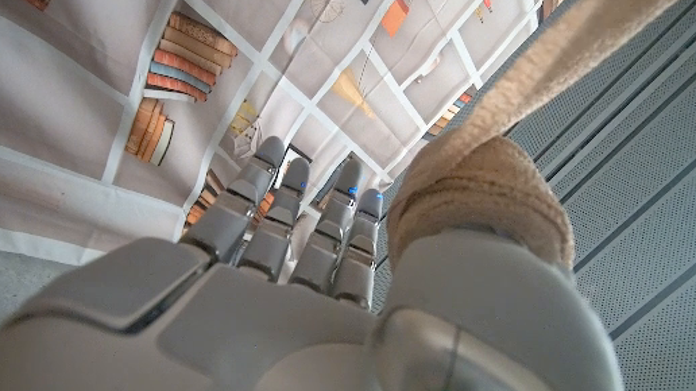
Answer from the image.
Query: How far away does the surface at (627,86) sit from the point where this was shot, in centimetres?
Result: Around 131 centimeters
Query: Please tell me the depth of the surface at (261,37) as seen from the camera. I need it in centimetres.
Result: Around 54 centimeters
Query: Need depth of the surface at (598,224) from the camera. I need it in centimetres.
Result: Around 117 centimeters
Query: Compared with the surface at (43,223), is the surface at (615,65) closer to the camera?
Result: Nope
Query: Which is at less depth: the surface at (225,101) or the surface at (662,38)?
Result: The surface at (225,101)
